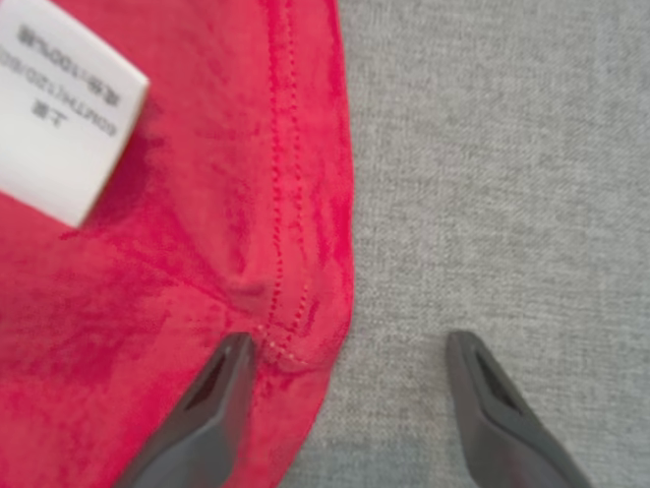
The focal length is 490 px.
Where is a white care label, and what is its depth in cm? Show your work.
Position in the image: (35, 122)
Edge pixels: (0, 191), (85, 26)
Size in pixels = sqrt((85 - 0)**2 + (191 - 26)**2) = 186 px
Real size ~ 3.0 cm
Distance = focal length * real size / size in pixels = 490 * 3.0 / 186 = 7.9 cm
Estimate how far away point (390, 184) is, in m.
0.108
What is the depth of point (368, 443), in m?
0.100
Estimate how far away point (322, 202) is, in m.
0.103
